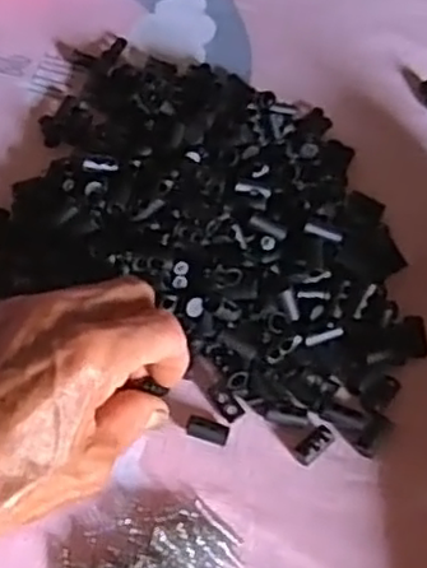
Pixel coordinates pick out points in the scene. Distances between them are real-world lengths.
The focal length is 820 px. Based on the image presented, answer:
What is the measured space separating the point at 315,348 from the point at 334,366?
0.011 meters

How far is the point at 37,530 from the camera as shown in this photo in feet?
1.087

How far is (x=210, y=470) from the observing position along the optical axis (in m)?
0.354

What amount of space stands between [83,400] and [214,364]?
0.099 m

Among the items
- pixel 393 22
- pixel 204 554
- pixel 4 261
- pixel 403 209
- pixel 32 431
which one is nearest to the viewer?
pixel 32 431

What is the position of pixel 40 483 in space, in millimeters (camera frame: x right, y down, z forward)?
(-60, 69, 278)

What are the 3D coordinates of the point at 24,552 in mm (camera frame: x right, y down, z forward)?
(-76, 108, 326)

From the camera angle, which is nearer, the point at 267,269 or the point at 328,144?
the point at 267,269

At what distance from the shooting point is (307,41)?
459 mm

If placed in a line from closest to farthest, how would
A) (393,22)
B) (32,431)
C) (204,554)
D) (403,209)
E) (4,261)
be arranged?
(32,431), (204,554), (4,261), (403,209), (393,22)

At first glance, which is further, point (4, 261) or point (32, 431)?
point (4, 261)

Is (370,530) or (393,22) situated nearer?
(370,530)

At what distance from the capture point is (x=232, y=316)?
0.368 metres

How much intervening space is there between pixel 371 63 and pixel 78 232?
19.8 centimetres

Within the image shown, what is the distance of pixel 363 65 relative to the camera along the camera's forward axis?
1.503ft

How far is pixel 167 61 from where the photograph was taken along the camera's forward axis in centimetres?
43.6

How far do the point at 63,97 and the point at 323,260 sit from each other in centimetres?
15.8

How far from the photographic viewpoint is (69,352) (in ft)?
0.918

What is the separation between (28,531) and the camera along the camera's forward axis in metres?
0.330

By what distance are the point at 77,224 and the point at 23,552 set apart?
144 millimetres

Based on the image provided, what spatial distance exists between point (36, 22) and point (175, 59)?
80 millimetres

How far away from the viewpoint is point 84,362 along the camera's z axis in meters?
0.279

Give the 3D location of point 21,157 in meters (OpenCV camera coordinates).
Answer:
(-0.096, -0.064, 0.398)
